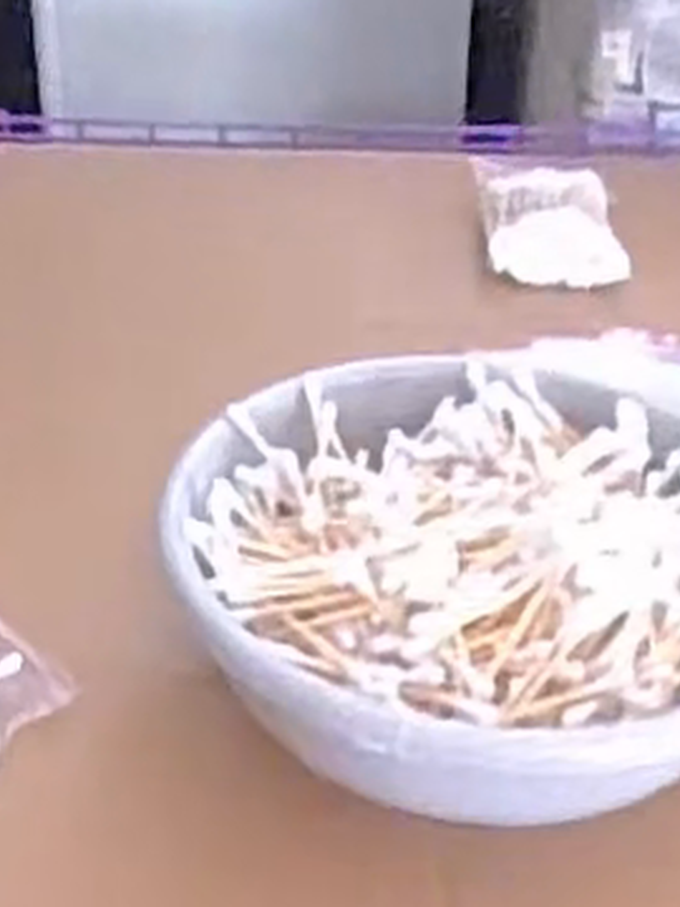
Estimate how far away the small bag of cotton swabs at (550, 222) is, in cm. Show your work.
Opposite edges: (485, 252), (627, 252)
True size ≈ 6.8 cm
Size in pixels = 627 - 485 = 142 px
Focal length ≈ 1610 px
Depth = focal length * true size / size in pixels = 1610 * 6.8 / 142 = 77.1 cm
